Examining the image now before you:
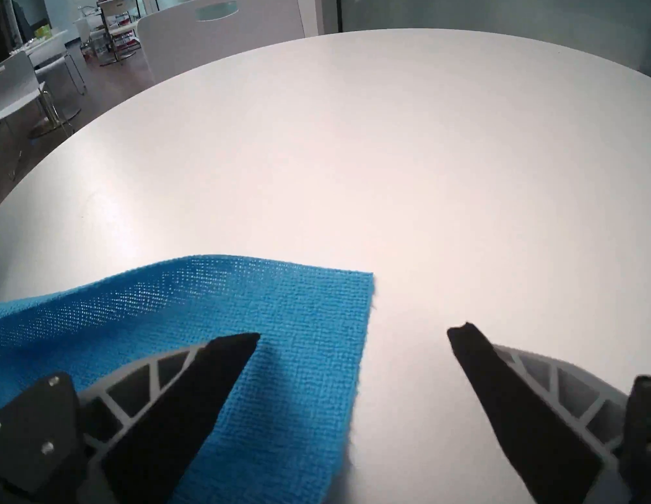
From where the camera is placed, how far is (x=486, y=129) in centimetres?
23.8

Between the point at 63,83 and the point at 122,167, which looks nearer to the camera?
the point at 122,167

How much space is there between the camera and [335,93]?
310 millimetres

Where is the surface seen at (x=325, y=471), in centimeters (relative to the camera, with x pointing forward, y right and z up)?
(9.7, -0.1, -7.2)

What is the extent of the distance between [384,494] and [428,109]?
11.11 inches

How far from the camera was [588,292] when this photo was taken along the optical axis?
5.08 inches

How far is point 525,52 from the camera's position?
391mm

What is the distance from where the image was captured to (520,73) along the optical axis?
327 millimetres

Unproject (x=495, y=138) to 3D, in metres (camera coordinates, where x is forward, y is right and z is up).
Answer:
(0.227, 0.131, 0.089)

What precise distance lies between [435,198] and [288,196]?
3.59 inches

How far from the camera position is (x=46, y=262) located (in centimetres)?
18.5

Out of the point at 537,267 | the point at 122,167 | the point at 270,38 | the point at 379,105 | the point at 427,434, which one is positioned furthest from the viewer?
the point at 270,38

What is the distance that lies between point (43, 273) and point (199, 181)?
4.60 inches

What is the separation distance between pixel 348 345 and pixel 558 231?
0.438ft

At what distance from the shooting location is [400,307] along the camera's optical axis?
0.138 meters

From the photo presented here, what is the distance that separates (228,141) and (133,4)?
191.27 inches

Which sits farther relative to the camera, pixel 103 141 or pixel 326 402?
pixel 103 141

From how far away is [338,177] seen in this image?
209 millimetres

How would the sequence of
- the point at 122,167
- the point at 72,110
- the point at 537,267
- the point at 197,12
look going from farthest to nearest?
the point at 72,110 > the point at 197,12 > the point at 122,167 > the point at 537,267

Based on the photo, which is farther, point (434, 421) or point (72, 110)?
point (72, 110)

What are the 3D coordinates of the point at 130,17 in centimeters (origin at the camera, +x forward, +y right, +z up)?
(358.9, -259.7, 304.9)

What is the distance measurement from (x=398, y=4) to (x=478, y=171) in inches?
34.55

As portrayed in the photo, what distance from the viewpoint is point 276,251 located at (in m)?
0.169
